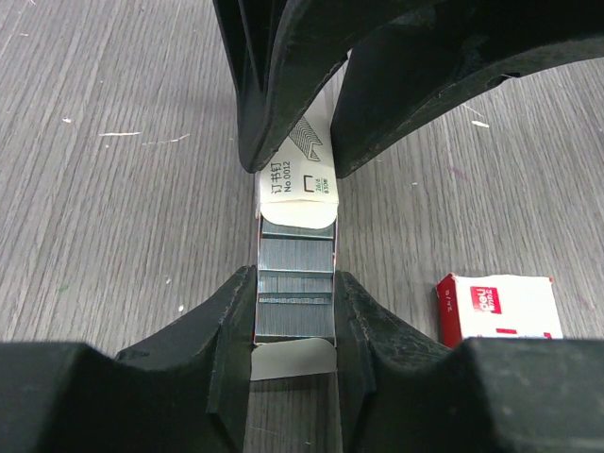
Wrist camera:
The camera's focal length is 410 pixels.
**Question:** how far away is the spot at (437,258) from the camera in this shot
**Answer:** That's 16.6 cm.

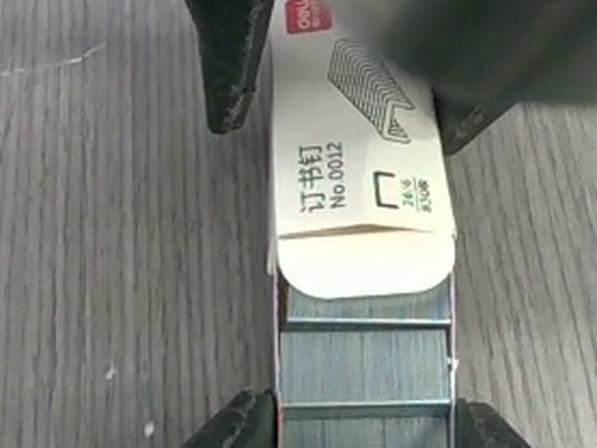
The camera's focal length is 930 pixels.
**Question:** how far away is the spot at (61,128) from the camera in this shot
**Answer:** That's 18.0 cm.

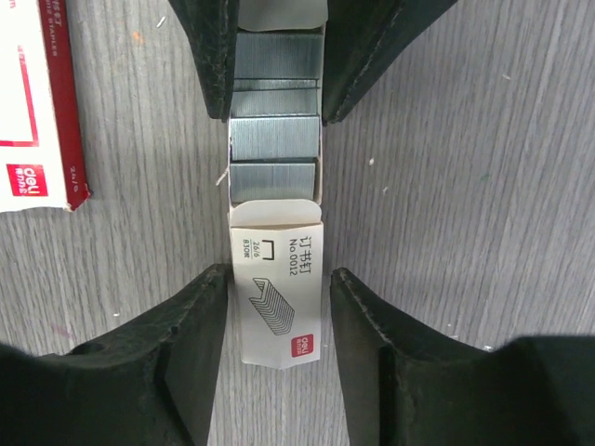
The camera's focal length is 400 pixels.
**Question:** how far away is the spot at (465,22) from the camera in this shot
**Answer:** That's 12.7 cm.

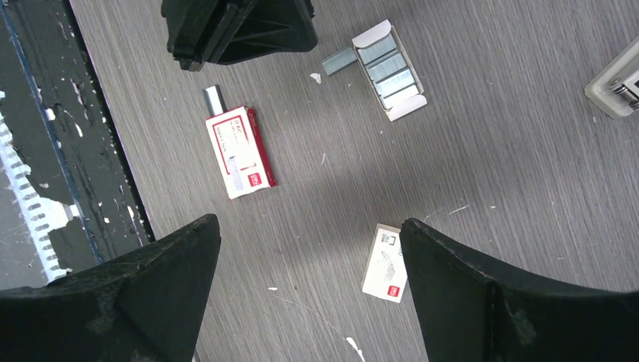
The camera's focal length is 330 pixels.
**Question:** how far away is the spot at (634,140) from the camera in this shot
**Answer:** That's 22.7 cm.

